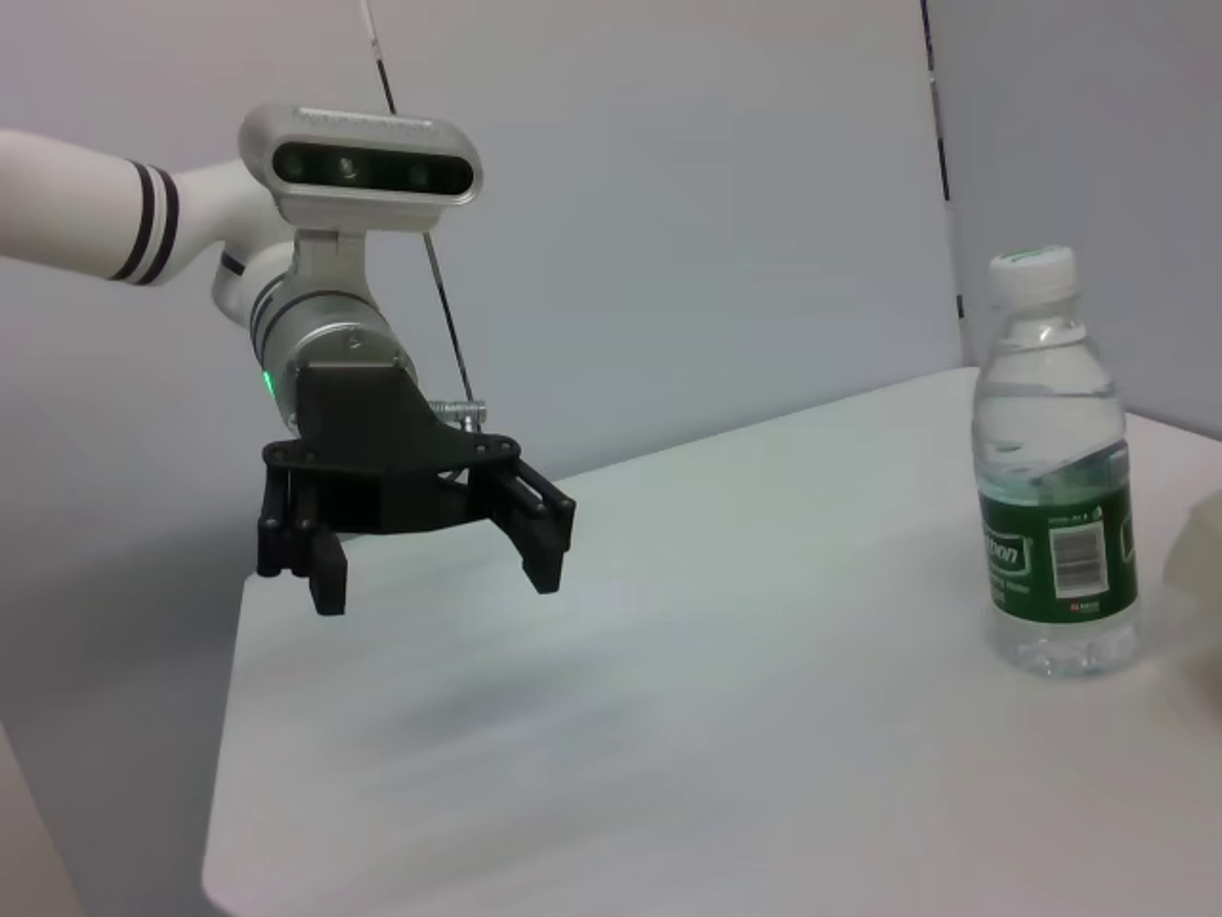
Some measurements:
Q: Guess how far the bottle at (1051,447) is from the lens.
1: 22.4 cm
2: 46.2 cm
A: 2
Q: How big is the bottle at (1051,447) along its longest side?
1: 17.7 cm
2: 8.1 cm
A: 1
